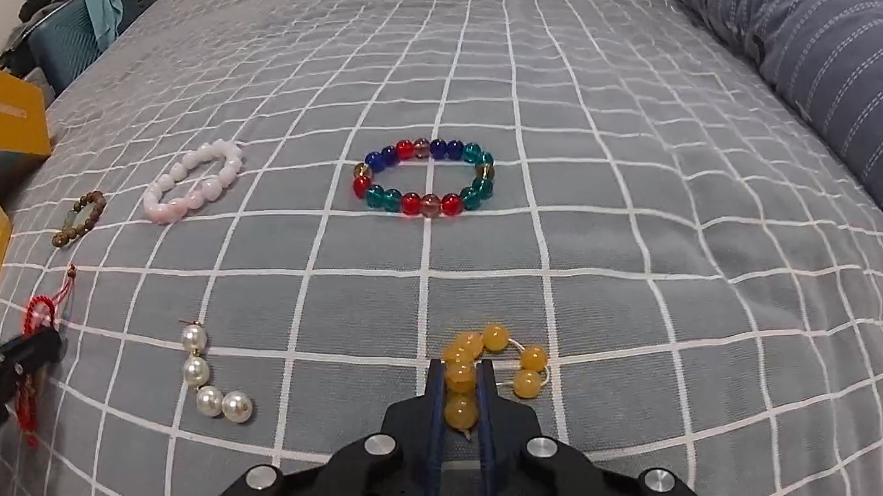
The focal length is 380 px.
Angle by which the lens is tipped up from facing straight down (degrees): 38°
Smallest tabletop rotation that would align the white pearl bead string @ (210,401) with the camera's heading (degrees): 45°
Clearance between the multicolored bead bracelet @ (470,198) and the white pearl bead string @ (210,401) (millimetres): 94 millimetres
